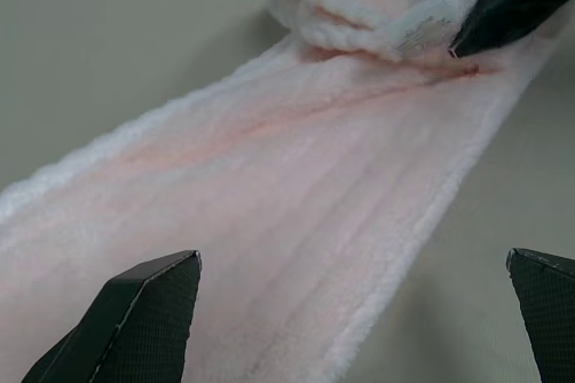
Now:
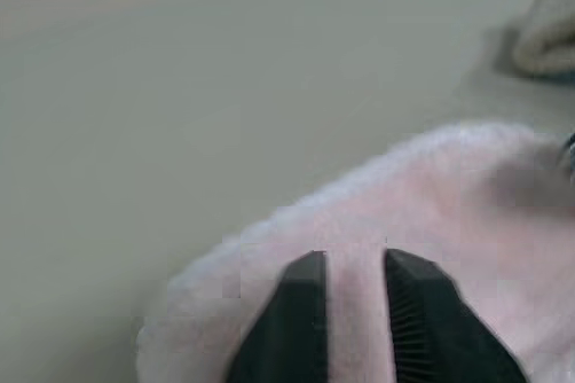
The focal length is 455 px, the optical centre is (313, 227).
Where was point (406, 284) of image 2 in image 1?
on the gripper
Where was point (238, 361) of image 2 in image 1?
on the gripper
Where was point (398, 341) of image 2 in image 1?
on the gripper
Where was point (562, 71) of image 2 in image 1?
out of view
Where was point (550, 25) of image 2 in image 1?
out of view
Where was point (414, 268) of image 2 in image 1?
on the gripper
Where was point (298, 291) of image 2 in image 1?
on the gripper
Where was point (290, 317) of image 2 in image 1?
on the gripper
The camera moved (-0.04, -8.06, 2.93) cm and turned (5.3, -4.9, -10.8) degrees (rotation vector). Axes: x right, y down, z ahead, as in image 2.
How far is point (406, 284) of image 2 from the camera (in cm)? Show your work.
Match in image 1: it moves with the camera, so can't triangulate
Depth ≈ 8.3 cm
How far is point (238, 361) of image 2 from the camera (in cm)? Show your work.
Match in image 1: it moves with the camera, so can't triangulate
Depth ≈ 6.7 cm
